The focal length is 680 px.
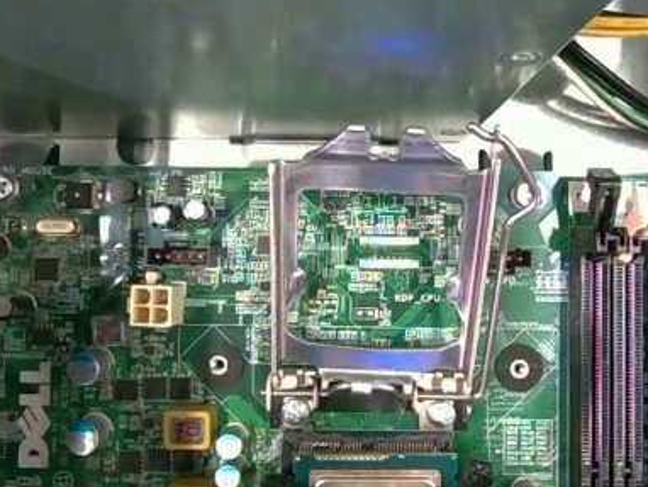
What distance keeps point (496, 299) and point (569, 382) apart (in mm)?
28

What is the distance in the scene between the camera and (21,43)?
101 mm

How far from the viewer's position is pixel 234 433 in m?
0.163

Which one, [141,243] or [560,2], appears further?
[141,243]

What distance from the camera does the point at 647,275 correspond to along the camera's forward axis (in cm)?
16.3

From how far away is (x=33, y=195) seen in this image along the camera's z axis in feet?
0.562

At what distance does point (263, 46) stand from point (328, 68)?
0.047ft

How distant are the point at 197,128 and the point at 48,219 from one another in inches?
1.79

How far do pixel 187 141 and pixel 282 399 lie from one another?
7.0 centimetres

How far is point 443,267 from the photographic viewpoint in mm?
168

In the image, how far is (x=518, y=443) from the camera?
167mm

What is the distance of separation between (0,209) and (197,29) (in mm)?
104

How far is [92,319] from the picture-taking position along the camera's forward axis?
166 millimetres

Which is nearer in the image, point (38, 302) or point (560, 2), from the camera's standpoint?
point (560, 2)

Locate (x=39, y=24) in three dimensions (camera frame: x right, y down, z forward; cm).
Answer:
(-3.9, -3.0, 9.2)

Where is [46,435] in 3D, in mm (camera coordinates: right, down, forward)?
(-69, 48, 169)

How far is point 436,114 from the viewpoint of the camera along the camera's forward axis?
14.6 centimetres

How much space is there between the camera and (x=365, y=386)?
0.165 m

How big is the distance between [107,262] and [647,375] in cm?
13.7

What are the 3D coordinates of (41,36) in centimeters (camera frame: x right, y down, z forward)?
(-4.1, -3.0, 9.7)

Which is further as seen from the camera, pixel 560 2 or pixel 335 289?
pixel 335 289
